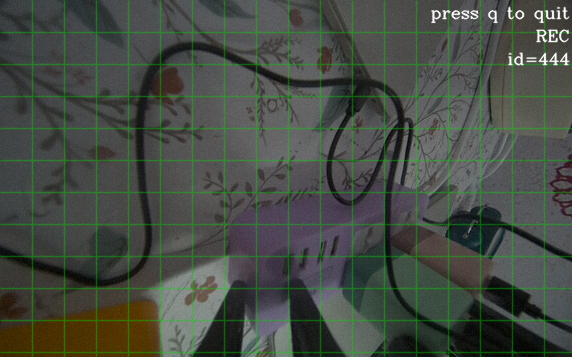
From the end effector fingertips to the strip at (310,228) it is 3.3 cm.
